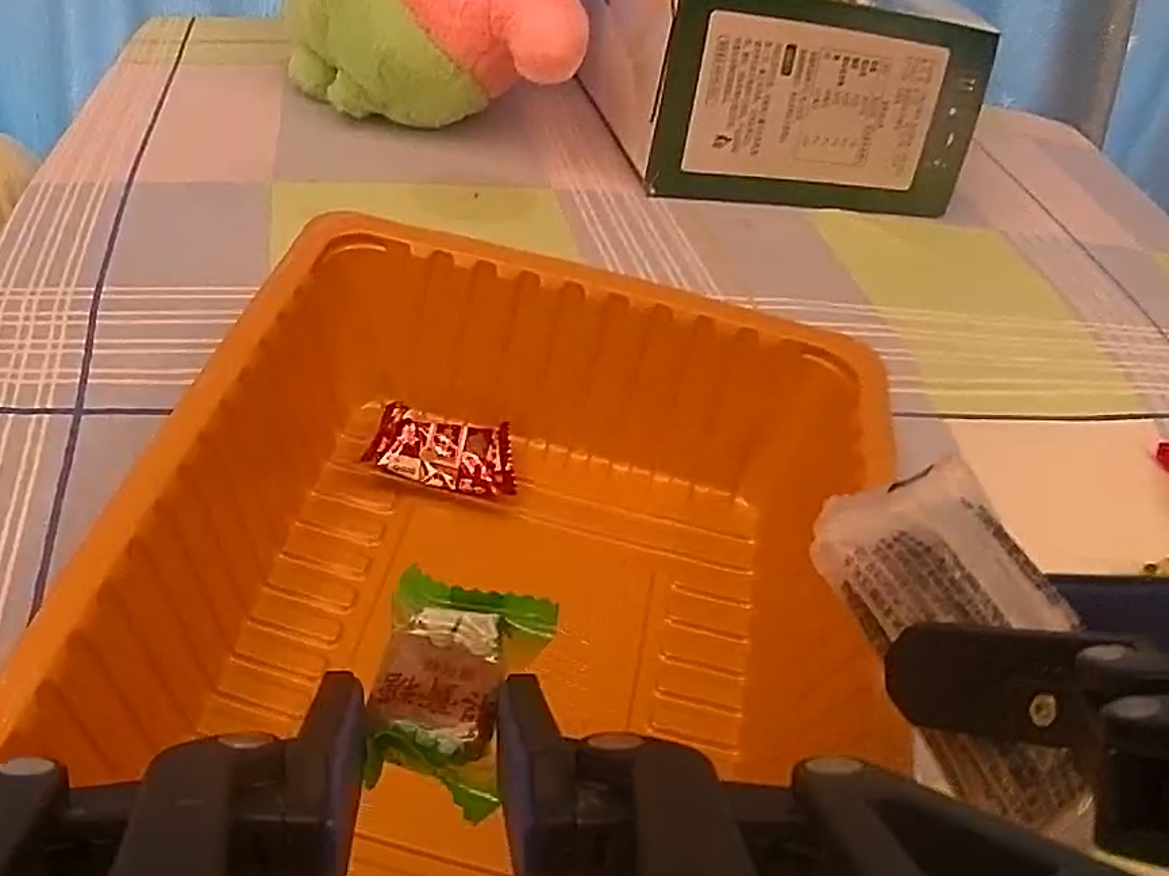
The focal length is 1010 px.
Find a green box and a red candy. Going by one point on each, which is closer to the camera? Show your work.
Green box: pixel (834, 80), depth ≈ 49.3 cm
Red candy: pixel (435, 453), depth ≈ 35.2 cm
Compare the depths: 35.2 < 49.3
Closer to the camera: red candy
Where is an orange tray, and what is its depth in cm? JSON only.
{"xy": [683, 434], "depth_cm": 36.6}
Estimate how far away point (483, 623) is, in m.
0.165
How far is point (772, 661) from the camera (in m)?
0.299
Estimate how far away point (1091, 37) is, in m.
0.692
